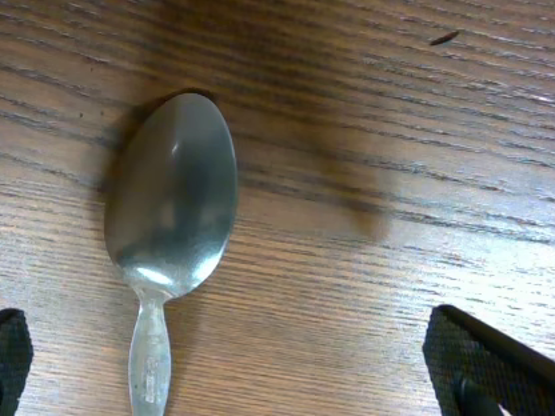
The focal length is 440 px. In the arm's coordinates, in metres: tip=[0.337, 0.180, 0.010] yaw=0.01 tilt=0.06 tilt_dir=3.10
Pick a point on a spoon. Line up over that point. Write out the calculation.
Spoon: at (174, 194)
Going straight down, the gripper lands at: (231, 274)
Error right in the picture ≈ -0.012 m
Error up in the picture ≈ 0.029 m
Picture right, in the arm's axes = (cos(yaw), sin(yaw)) = (cos(0.01), sin(0.01)) = (1.000, 0.010)
Picture up, in the arm's axes = (-sin(yaw), cos(yaw)) = (-0.010, 1.000)
Move = error right * picture right + error up * picture up = -0.012 * (1.000, 0.010) + 0.029 * (-0.010, 1.000) = (-0.012, 0.029) m
New position = tip + move = (0.337, 0.180) + (-0.012, 0.029) = (0.325, 0.209) m
Length of the move = sqrt((-0.012)^2 + 0.029^2) = 0.031 m
Lined up before the move (within 0.02 m)? 0.031 >= 0.02, so no
